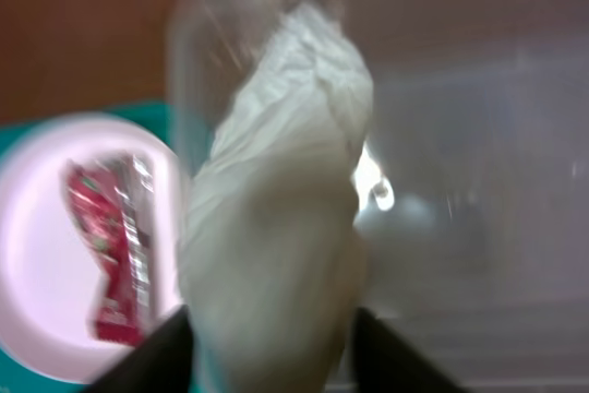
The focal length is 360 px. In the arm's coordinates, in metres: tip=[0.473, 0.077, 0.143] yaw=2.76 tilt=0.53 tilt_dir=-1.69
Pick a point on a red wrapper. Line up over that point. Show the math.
Red wrapper: pixel (108, 186)
Spot straight below the gripper: (271, 325)
Gap right in the image ≈ -0.141 m
Gap up in the image ≈ 0.053 m
Image right, in the arm's axes = (cos(yaw), sin(yaw)) = (cos(2.76), sin(2.76)) = (-0.928, 0.372)
Image up, in the arm's axes = (-sin(yaw), cos(yaw)) = (-0.372, -0.928)
Move = gap right × image right + gap up × image up = -0.141 × (-0.928, 0.372) + 0.053 × (-0.372, -0.928) = (0.111, -0.102) m
Goal = tip + move = (0.473, 0.077) + (0.111, -0.102) = (0.584, -0.025) m
Length of the move = √(0.111² + (-0.102)²) = 0.151 m
Lined up before the move (within 0.02 m)? 0.151 ≥ 0.02, so no
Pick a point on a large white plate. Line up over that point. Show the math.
Large white plate: pixel (33, 272)
Spot straight below the gripper: (271, 325)
Gap right in the image ≈ -0.208 m
Gap up in the image ≈ -0.011 m (as if seen from straight overhead; perspective puts the point's pixel above the landing spot)
Image right, in the arm's axes = (cos(yaw), sin(yaw)) = (cos(2.76), sin(2.76)) = (-0.928, 0.372)
Image up, in the arm's axes = (-sin(yaw), cos(yaw)) = (-0.372, -0.928)
Move = gap right × image right + gap up × image up = -0.208 × (-0.928, 0.372) + (-0.011) × (-0.372, -0.928) = (0.197, -0.067) m
Goal = tip + move = (0.473, 0.077) + (0.197, -0.067) = (0.670, 0.010) m
Length of the move = √(0.197² + (-0.067)²) = 0.208 m
Lined up before the move (within 0.02 m)? 0.208 ≥ 0.02, so no
